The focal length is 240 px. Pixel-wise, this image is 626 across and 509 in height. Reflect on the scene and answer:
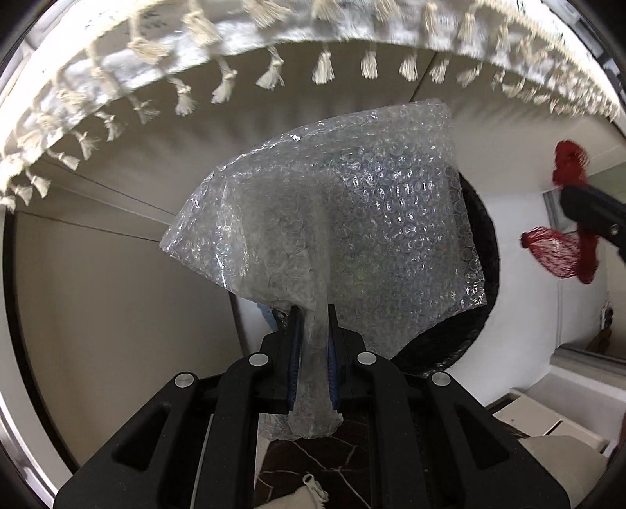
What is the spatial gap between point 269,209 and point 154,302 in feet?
1.248

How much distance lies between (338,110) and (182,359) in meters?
0.516

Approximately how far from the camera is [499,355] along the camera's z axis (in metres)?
0.729

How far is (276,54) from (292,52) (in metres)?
0.010

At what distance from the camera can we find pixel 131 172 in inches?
8.81

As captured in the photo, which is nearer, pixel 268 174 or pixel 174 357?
pixel 268 174

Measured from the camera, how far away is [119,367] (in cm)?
24.0

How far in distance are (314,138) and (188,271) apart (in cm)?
51.1

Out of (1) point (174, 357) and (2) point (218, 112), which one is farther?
(1) point (174, 357)

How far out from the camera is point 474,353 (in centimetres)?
73.6

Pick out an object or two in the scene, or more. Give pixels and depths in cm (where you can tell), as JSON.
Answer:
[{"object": "tassel fringe", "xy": [274, 74], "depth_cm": 11.5}, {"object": "bubble wrap", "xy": [333, 235]}, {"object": "black bin", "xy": [481, 251], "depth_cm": 25.0}]

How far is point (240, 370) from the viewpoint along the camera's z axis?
6.9cm

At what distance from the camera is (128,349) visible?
0.272 m

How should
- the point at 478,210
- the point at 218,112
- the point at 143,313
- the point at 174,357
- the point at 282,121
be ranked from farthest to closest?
1. the point at 174,357
2. the point at 143,313
3. the point at 478,210
4. the point at 282,121
5. the point at 218,112

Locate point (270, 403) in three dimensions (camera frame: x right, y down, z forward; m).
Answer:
(-0.012, 0.044, 0.063)

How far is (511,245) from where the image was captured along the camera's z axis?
2.507 ft

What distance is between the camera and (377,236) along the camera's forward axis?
0.137 metres

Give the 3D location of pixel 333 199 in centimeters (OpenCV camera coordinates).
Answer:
(1.3, -3.3, 13.3)
